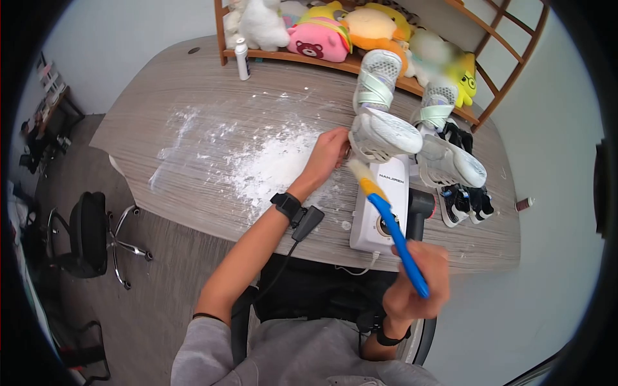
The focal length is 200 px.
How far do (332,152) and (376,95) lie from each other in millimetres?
141

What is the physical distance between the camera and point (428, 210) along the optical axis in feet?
1.21

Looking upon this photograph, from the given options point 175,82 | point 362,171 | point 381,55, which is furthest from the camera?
point 175,82

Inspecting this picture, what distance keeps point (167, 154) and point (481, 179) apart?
2.106 ft

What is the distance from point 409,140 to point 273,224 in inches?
9.62

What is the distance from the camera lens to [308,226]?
0.35 meters

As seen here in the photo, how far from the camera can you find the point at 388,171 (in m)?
0.36

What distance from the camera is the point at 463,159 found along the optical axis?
0.20 m

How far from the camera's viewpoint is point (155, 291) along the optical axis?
2.839ft

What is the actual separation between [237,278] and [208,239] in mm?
938

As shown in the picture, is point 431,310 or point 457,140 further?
point 457,140

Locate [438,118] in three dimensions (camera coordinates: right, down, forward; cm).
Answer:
(26.2, -14.5, 32.0)

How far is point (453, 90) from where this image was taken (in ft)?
0.89

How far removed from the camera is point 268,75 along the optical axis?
1.762 ft

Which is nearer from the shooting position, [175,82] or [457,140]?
[457,140]

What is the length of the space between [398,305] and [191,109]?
0.64m

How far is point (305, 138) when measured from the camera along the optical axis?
45.8cm

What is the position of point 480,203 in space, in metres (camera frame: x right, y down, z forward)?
(0.466, 0.039, 0.388)

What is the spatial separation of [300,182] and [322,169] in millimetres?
45

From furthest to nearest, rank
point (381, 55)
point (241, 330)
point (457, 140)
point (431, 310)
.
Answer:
point (457, 140) → point (241, 330) → point (381, 55) → point (431, 310)

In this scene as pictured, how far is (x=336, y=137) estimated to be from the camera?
34.9 centimetres

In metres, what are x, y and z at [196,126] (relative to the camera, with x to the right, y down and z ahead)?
(-0.303, -0.168, 0.447)
